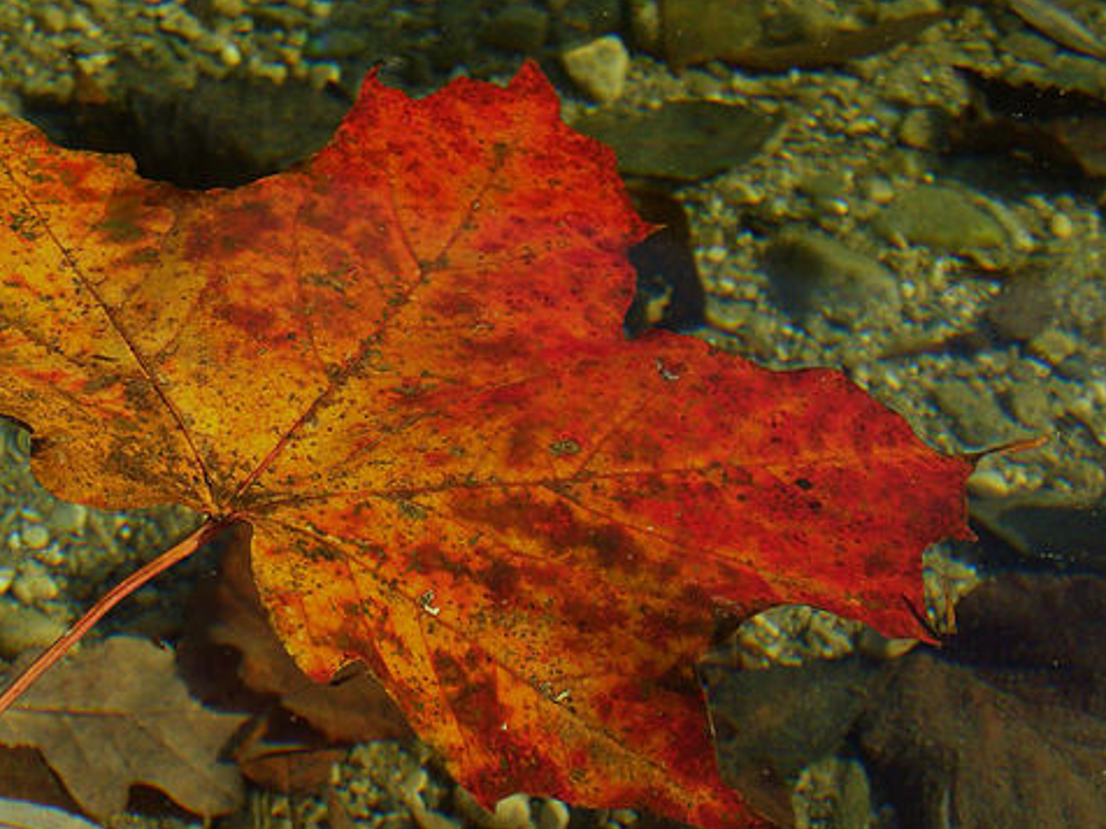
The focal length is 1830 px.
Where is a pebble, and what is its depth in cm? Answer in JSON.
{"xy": [830, 277], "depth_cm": 31.8}
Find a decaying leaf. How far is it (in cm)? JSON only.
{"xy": [419, 419], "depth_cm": 24.7}
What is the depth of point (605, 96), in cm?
34.3
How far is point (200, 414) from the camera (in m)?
0.25
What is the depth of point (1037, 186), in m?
0.34
